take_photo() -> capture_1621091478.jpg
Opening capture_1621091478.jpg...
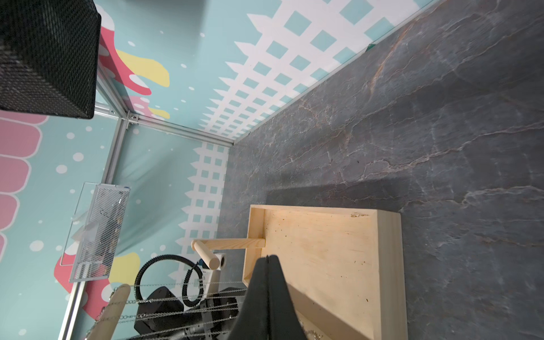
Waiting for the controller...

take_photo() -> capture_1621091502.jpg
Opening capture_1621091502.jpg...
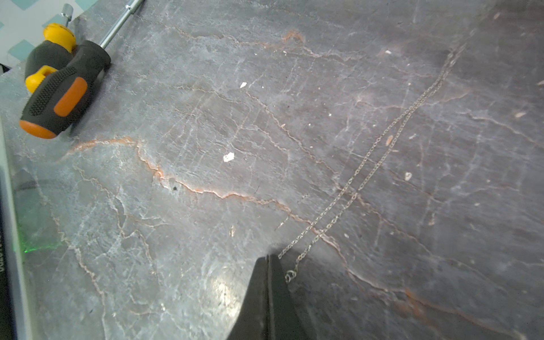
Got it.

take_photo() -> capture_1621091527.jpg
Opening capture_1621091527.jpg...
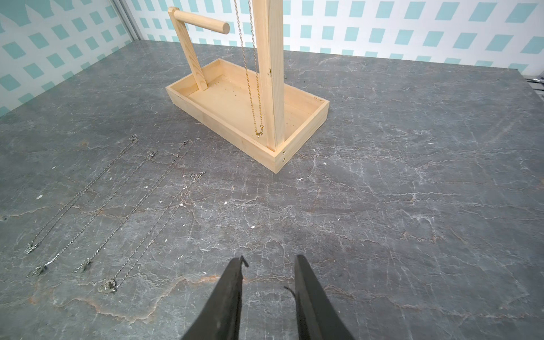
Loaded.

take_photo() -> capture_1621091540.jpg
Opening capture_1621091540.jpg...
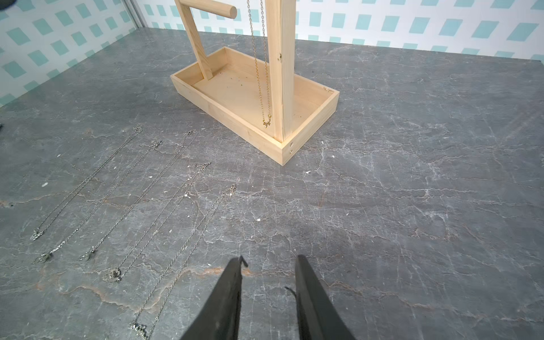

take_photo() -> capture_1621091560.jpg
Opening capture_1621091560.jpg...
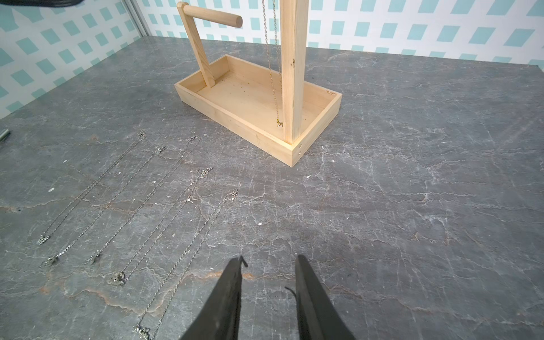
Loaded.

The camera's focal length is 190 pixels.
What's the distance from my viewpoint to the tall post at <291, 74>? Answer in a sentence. That's 20.5 centimeters.
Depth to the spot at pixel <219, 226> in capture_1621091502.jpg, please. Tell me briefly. Estimated at 11.8 centimeters.
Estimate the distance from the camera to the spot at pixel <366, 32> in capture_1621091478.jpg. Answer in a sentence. The spot at pixel <366, 32> in capture_1621091478.jpg sits about 28.1 centimeters away.
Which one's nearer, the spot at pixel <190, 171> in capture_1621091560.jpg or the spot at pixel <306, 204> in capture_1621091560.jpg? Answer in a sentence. Pretty sure it's the spot at pixel <306, 204> in capture_1621091560.jpg.
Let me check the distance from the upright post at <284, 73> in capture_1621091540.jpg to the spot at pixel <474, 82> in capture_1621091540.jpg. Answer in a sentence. My estimate is 42.2 centimeters.
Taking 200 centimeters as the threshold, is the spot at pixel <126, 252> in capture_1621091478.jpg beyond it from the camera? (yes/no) no
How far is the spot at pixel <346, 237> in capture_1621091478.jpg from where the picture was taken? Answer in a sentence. I'd estimate 24.0 centimeters.
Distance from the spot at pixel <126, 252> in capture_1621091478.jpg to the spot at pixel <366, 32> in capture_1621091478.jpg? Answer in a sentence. It comes to 93.3 centimeters.
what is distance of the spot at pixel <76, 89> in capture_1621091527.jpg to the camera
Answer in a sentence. I'd say 51.3 centimeters.
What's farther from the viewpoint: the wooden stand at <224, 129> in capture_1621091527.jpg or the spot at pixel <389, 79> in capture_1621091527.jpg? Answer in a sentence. The spot at pixel <389, 79> in capture_1621091527.jpg is further.
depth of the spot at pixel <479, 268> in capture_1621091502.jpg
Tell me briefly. Roughly 8.6 centimeters from the viewpoint.
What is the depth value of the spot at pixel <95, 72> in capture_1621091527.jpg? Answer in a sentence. It's about 57.1 centimeters away.
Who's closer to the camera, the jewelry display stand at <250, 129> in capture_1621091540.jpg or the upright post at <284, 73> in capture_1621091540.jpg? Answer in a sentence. The upright post is nearer the lens.
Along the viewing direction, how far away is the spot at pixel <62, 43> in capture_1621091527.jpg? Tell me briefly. Estimated at 55.8 centimeters.
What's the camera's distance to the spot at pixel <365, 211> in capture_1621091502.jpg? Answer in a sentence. I'd say 10.4 centimeters.
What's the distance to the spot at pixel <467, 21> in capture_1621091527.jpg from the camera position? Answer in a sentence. It's about 41.3 centimeters away.
